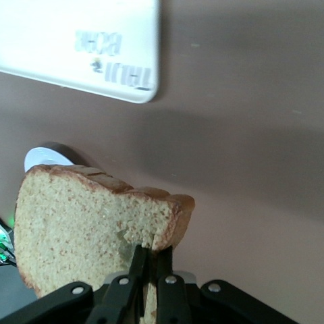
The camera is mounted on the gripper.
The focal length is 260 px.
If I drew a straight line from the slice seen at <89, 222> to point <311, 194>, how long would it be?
My estimate is 10.4 in.
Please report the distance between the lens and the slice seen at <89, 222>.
Depth: 6.8 in.
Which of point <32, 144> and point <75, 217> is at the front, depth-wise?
Point <75, 217> is closest.
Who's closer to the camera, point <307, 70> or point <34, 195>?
The closer one is point <34, 195>.
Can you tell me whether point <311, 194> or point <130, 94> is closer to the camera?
Looks like point <311, 194>.
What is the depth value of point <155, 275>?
Around 5.7 in.
